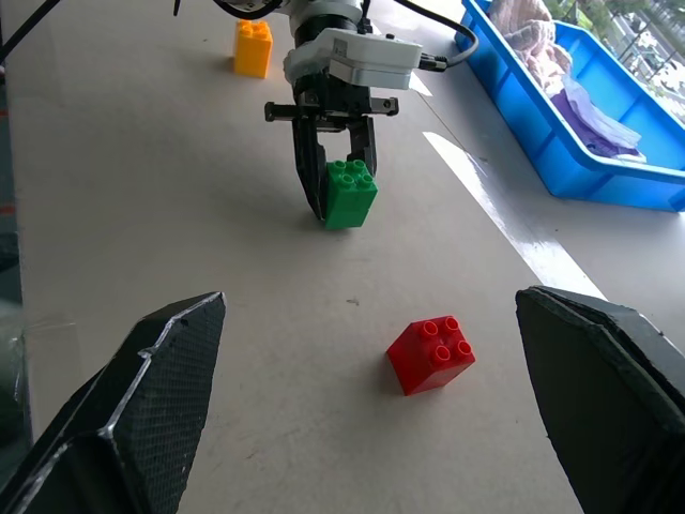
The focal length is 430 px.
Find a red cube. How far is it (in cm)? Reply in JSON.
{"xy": [429, 352], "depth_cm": 22.6}
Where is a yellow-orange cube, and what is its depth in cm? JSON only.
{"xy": [253, 48], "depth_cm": 36.4}
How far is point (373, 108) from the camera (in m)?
0.285
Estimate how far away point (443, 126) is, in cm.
45.3
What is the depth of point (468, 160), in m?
0.427
